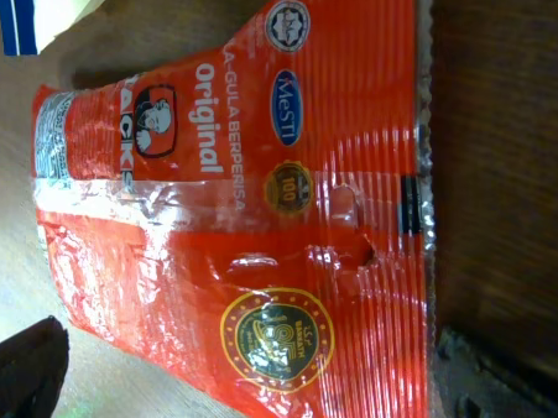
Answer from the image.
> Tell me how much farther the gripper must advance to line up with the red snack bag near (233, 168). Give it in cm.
approx. 1.1 cm
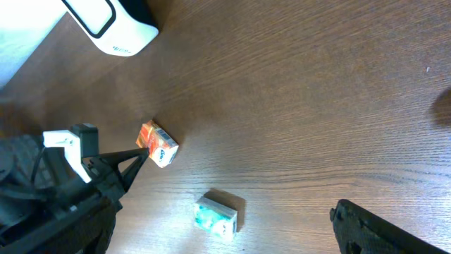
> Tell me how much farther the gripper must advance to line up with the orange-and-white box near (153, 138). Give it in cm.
approx. 28.7 cm
